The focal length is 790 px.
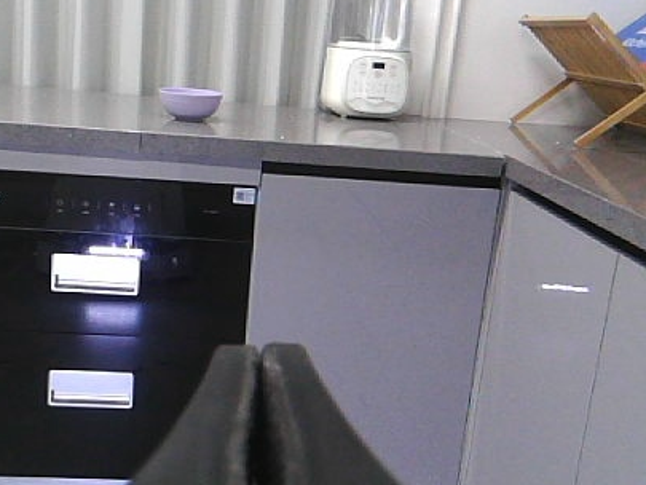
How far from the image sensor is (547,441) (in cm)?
133.1

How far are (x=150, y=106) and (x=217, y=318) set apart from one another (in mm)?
542

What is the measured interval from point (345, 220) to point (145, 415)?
22.06 inches

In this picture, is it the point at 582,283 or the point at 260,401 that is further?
the point at 582,283

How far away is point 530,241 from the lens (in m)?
1.421

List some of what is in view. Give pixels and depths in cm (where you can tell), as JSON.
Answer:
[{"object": "grey counter", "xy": [72, 114]}, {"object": "white blender", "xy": [370, 43], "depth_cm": 189.5}, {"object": "lavender bowl", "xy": [192, 101], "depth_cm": 155.7}]

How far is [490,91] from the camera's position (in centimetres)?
212.8

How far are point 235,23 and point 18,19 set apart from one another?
55.5cm

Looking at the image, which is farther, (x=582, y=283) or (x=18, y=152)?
(x=18, y=152)

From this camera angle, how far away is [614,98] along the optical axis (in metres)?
1.902

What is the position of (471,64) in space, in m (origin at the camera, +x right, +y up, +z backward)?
(0.388, 0.468, -2.099)

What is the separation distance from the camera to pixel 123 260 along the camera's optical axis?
148.5 centimetres

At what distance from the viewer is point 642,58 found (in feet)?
6.067

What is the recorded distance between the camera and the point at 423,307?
1.590 metres

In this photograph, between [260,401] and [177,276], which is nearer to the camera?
[260,401]

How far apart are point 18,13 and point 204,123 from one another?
0.725m

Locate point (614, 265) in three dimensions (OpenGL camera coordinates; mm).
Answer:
(404, -31, -1146)

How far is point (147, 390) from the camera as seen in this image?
157.0 centimetres
